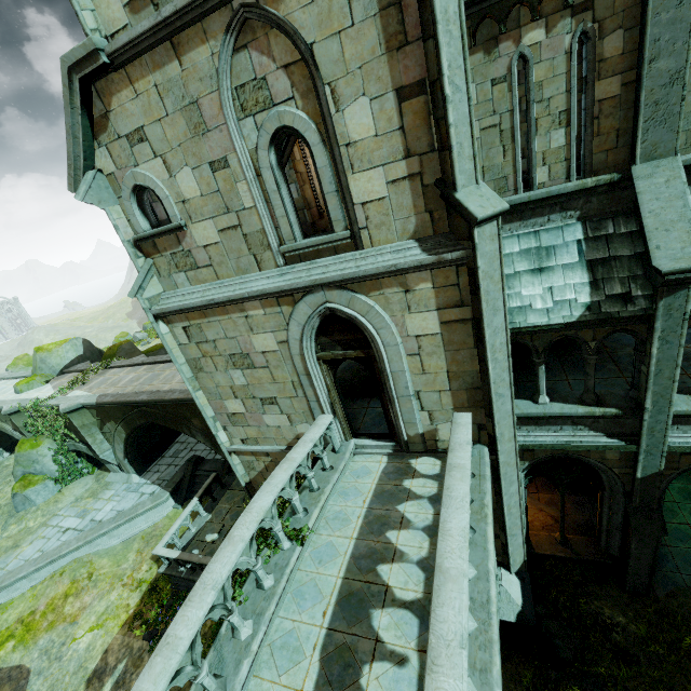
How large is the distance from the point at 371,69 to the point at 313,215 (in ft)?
26.2

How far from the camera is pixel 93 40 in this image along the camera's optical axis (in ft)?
18.9

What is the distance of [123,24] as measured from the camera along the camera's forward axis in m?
5.79

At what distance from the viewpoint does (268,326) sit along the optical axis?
25.4 feet

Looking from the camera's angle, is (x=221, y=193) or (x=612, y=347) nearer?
(x=221, y=193)

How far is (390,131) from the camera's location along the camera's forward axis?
17.7ft

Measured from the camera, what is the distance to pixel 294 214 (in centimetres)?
670

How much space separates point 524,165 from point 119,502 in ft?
71.7

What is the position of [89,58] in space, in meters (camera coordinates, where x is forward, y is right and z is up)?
(5.96, -4.42, 4.95)

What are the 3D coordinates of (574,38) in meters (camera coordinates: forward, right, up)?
(6.02, 3.99, 5.35)

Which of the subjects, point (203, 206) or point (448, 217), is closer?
point (448, 217)

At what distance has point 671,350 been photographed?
6.59 meters

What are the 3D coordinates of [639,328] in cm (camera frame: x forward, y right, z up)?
(690, 587, 33)

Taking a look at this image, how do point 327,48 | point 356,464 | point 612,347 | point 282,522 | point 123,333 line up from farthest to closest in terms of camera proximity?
point 123,333 > point 612,347 > point 356,464 > point 282,522 > point 327,48

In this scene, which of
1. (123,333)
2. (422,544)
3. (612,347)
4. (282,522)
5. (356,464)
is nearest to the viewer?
(422,544)

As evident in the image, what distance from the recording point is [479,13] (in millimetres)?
6203

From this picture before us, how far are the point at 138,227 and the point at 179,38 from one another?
3.67 m

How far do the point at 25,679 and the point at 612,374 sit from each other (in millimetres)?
21777

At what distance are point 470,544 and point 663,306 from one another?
216 inches

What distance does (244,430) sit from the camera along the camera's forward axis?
9.84 meters

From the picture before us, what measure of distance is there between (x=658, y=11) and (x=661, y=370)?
240 inches

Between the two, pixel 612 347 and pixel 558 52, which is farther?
pixel 612 347

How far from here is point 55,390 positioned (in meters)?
19.6
